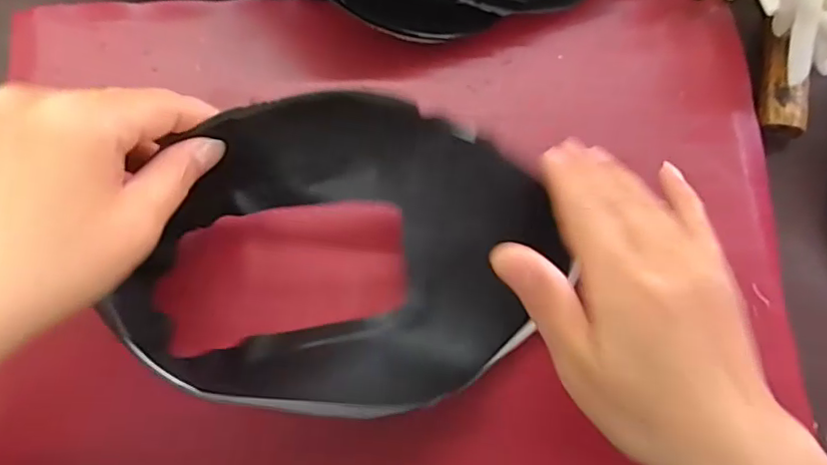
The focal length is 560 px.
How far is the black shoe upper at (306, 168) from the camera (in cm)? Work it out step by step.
Edges: (133, 274), (572, 274)
True size ~ 20.9 cm
Size in the image = 572 - 133 = 439 px
Depth = focal length * true size / size in the image = 560 * 20.9 / 439 = 26.7 cm
